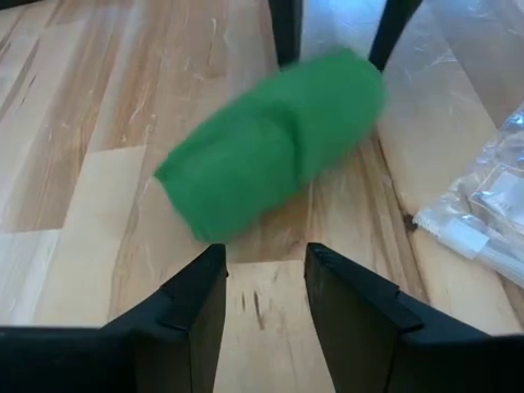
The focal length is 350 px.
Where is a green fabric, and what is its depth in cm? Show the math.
Location: (262, 146)
Edges: (177, 210), (374, 68)
Size in pixels = √((374 - 177)² + (210 - 68)²) = 243 px
True size ≈ 10.4 cm
Distance from the camera = focal length · true size / size in pixels = 350 · 10.4 / 243 = 15.0 cm
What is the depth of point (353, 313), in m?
0.071
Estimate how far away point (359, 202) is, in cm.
16.2
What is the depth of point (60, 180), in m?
0.209
